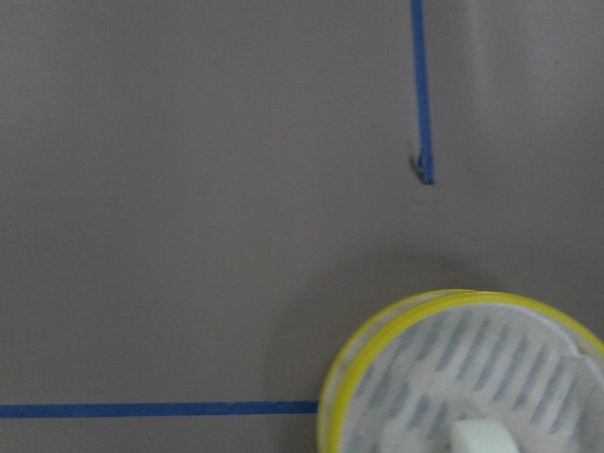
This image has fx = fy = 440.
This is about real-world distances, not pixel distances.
* **the spot at pixel column 218, row 375 to the spot at pixel column 240, row 341 straight line:** 0.03 metres
* **the spot at pixel column 360, row 277 distance from the spot at pixel column 564, row 180:** 0.20 metres
* **depth to the spot at pixel column 243, row 427:** 0.35 metres
* **the spot at pixel column 514, row 432 camera distance:** 0.33 metres
* **est. distance the spot at pixel column 243, row 427 to the spot at pixel column 585, row 411:** 0.26 metres
